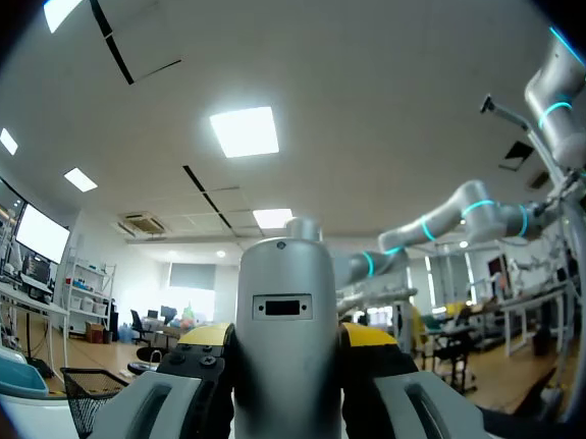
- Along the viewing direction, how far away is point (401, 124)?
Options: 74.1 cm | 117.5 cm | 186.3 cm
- 186.3 cm
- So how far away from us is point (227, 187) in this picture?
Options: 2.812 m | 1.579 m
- 2.812 m
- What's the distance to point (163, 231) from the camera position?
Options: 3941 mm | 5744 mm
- 3941 mm
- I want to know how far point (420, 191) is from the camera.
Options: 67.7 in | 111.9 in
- 111.9 in
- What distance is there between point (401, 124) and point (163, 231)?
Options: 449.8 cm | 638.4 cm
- 449.8 cm
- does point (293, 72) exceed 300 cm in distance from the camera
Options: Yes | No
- No
